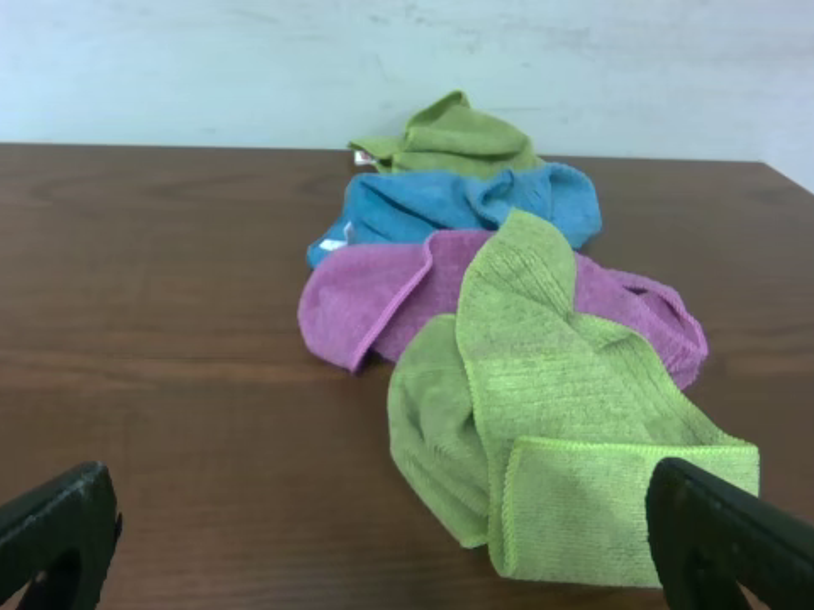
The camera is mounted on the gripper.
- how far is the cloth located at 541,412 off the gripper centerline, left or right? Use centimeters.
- 7.9 cm right, more or less.
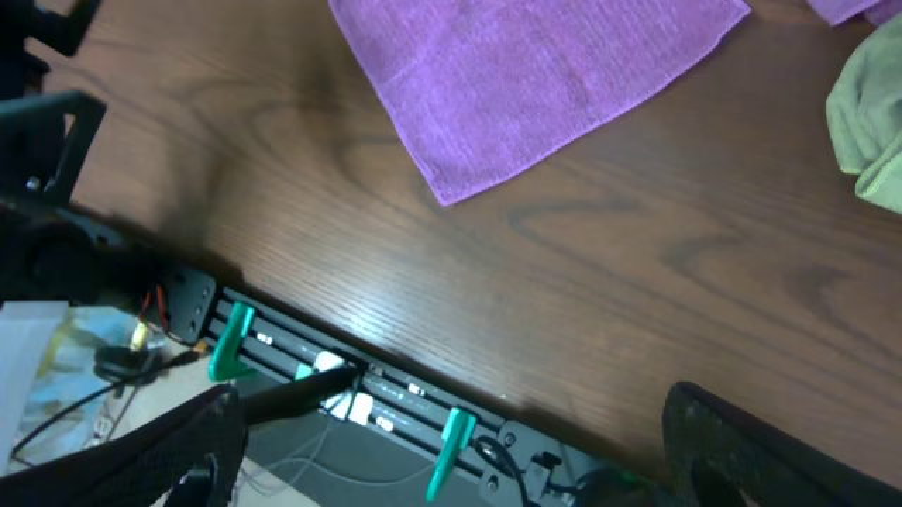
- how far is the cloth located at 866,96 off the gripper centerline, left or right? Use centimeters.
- 30.2 cm right, more or less.
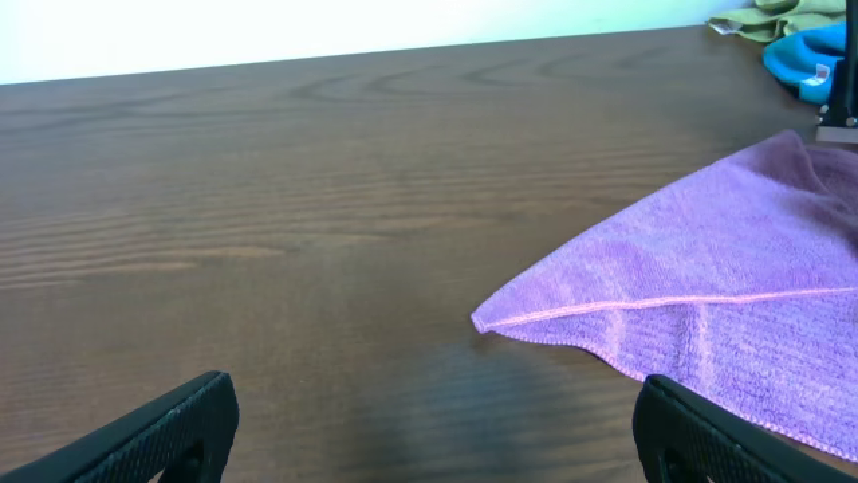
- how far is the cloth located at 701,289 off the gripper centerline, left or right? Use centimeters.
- 17.6 cm right, more or less.
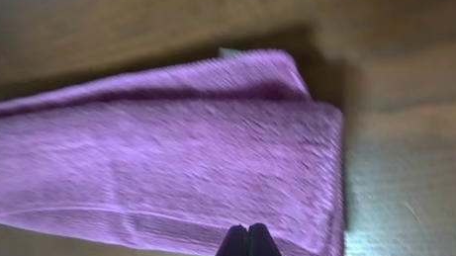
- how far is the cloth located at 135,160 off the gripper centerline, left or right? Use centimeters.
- 6.8 cm left, more or less.
